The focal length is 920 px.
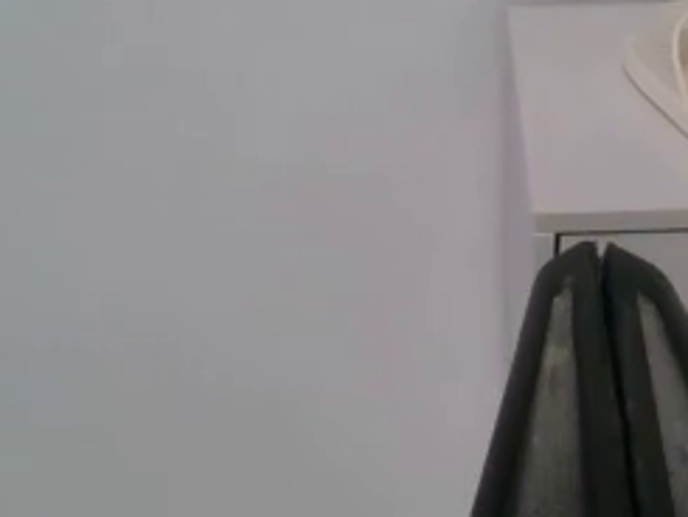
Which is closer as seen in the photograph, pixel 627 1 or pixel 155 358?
pixel 627 1

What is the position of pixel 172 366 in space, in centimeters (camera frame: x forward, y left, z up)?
(66.3, 11.5, -7.6)

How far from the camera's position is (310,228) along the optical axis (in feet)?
1.96

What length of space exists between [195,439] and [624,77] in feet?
1.42

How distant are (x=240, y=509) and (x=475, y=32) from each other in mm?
419

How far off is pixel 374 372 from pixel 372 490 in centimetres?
11.8

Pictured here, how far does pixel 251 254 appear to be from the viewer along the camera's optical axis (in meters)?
0.61

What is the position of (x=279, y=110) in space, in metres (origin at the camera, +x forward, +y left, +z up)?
(0.558, 0.035, 0.086)

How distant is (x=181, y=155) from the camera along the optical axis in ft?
1.90

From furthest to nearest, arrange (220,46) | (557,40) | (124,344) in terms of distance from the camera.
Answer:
(124,344) → (220,46) → (557,40)

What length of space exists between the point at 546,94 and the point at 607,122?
39 millimetres

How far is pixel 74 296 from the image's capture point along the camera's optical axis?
640 millimetres

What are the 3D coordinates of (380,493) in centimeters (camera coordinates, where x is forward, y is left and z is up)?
(71.1, -2.9, -18.2)

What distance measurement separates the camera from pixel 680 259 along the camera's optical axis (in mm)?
311

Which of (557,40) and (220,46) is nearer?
(557,40)

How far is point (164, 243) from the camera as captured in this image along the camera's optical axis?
61.3 centimetres

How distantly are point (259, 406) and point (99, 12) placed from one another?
0.28 metres

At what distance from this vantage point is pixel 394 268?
1.976ft

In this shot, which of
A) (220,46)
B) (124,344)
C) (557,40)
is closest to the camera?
(557,40)

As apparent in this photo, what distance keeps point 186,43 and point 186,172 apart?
80mm

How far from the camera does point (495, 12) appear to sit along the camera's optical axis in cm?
51.5

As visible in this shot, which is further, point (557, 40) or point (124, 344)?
point (124, 344)

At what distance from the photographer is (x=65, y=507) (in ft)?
2.45
